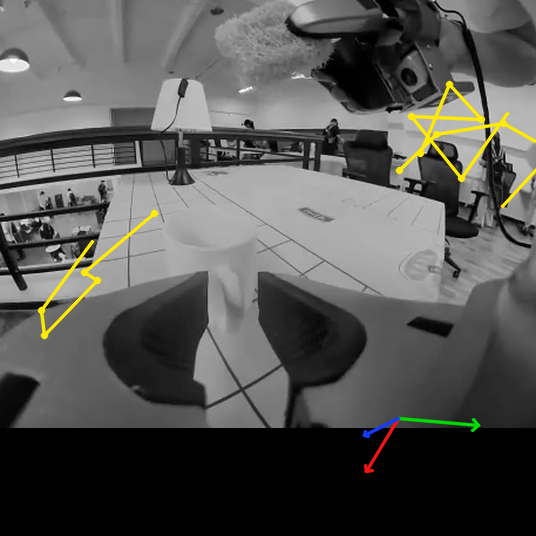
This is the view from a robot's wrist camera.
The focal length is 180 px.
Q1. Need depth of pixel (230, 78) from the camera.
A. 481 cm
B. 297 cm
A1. A

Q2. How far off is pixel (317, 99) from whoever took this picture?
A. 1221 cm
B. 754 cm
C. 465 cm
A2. C

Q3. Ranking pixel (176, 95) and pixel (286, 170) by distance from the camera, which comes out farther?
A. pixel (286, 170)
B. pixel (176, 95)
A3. A

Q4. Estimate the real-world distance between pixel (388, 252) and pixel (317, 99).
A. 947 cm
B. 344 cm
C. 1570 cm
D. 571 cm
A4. D

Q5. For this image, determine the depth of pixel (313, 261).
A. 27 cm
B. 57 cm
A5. A

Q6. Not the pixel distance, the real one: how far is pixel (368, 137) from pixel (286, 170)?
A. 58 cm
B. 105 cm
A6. B

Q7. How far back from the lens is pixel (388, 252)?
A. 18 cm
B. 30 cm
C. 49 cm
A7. B

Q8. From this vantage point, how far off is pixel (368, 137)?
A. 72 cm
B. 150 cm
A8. B

